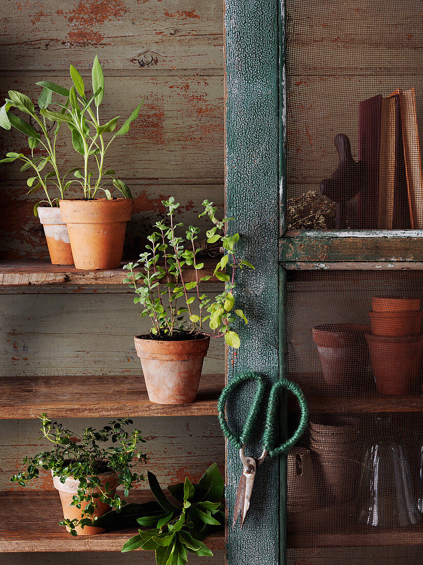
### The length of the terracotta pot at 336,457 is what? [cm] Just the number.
11.6

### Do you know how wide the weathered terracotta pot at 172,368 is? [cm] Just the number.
10.9

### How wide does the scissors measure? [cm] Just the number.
10.7

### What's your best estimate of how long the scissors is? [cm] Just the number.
20.6

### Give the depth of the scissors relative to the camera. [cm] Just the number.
95.9

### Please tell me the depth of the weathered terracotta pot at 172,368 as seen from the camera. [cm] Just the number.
98.7

